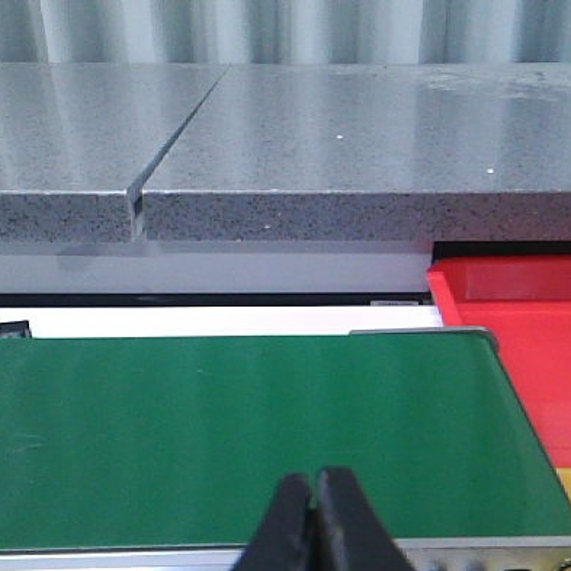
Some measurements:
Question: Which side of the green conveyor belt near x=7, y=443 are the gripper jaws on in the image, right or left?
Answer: right

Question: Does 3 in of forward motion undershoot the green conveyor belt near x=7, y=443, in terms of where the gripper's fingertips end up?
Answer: Yes.

